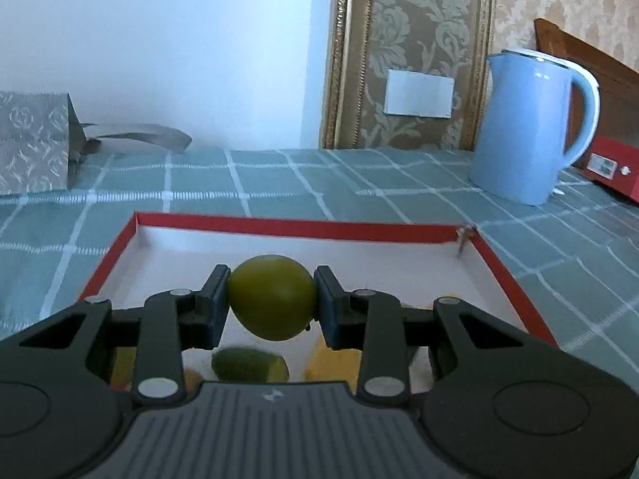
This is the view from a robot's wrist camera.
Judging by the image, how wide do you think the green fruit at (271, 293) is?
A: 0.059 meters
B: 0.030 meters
B
